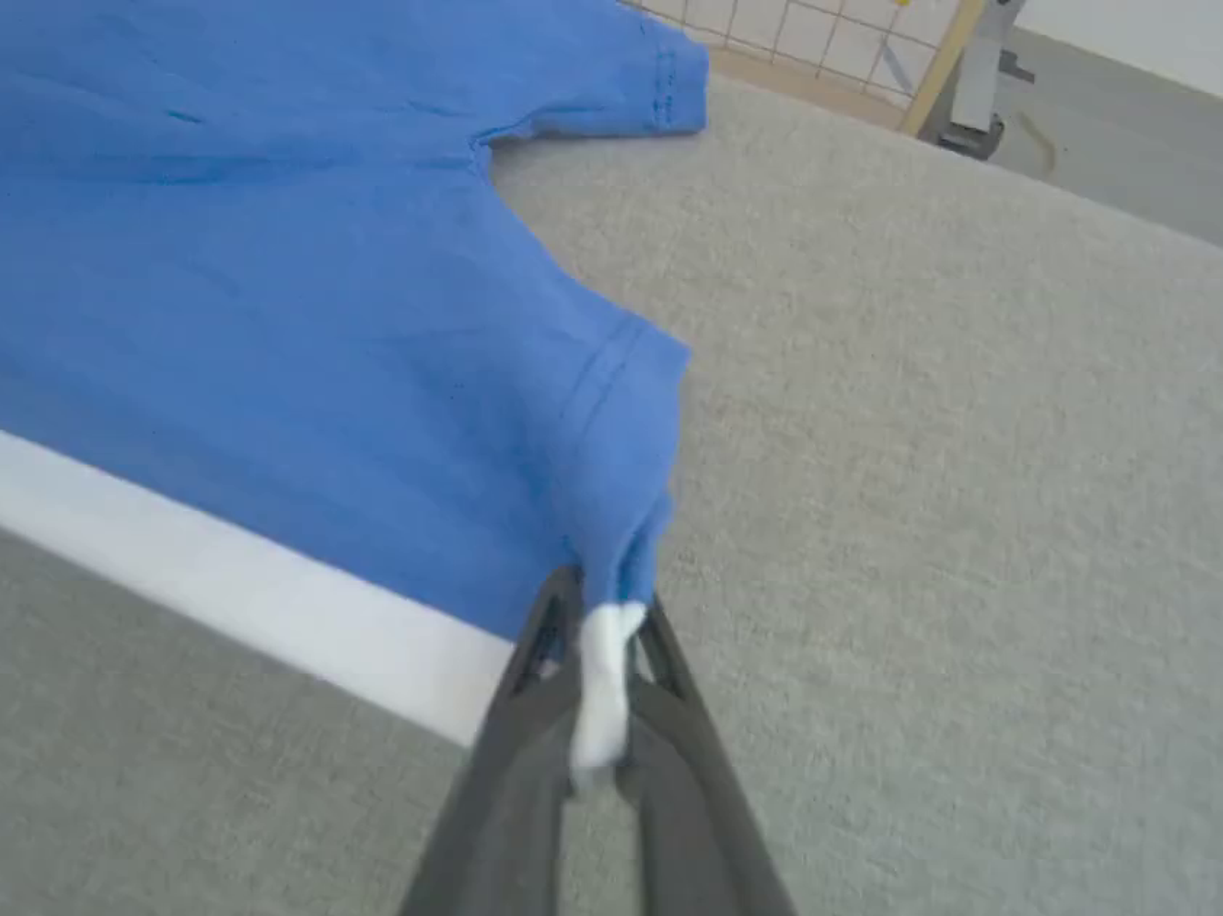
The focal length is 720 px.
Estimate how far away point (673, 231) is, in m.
0.243
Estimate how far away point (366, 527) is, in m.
0.182
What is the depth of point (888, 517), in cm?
20.2
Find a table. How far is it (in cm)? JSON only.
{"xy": [1020, 581], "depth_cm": 19.7}
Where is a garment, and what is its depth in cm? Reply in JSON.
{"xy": [221, 292], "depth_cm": 20.8}
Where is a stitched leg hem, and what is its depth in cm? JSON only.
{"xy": [664, 87], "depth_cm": 26.0}
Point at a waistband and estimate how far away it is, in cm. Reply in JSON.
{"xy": [148, 543], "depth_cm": 18.5}
